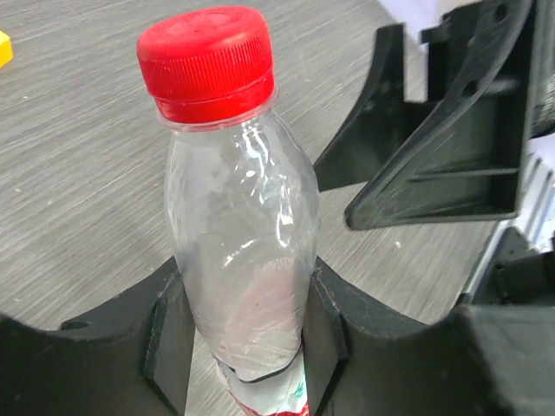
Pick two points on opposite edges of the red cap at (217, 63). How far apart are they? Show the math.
True span ≈ 3.0 cm
Edges: (145, 81), (271, 50)
Apparent span = √((271 - 145)² + (81 - 50)²) = 130 px
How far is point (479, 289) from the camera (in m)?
0.46
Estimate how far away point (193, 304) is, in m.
0.12
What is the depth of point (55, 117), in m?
0.33
